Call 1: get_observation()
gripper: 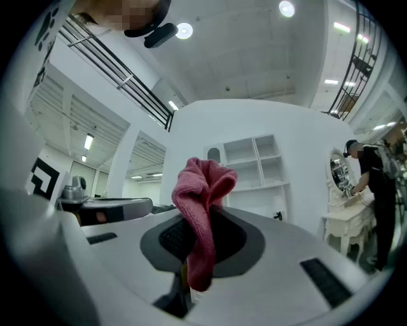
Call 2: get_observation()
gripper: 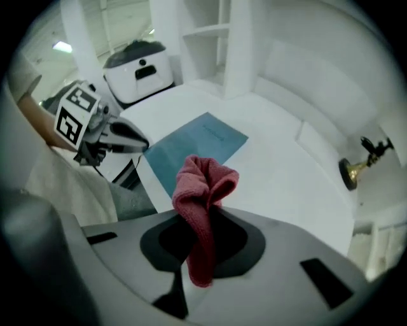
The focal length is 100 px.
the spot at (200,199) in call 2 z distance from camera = 0.3 feet.
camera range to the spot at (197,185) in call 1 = 0.3 feet.
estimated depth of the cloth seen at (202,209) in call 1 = 0.3 feet.
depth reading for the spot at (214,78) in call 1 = 12.2 feet.
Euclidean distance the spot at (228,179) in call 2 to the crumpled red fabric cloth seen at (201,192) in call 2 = 0.1 feet.
